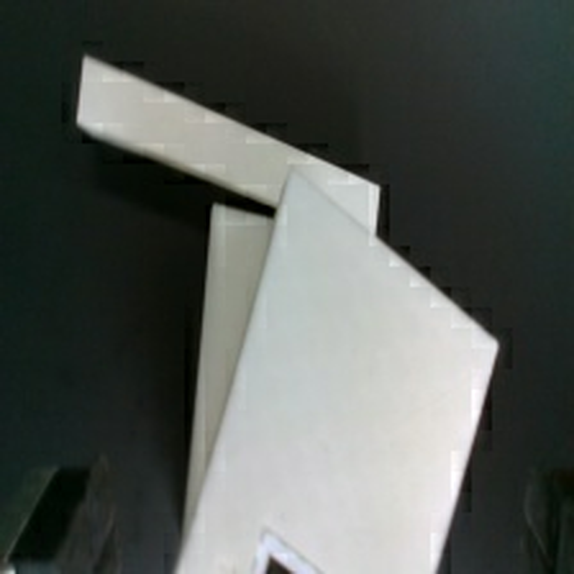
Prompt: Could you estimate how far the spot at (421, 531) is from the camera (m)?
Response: The camera is 0.101 meters from the spot at (421, 531).

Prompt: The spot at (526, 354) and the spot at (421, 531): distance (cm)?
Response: The distance is about 24.8 centimeters.

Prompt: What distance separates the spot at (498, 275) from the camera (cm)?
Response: Somewhere near 29.6 centimeters.

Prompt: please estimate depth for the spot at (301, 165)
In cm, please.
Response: Around 23.0 centimeters.

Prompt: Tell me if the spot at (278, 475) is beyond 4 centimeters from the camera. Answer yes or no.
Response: yes

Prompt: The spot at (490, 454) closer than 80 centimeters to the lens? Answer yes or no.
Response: yes

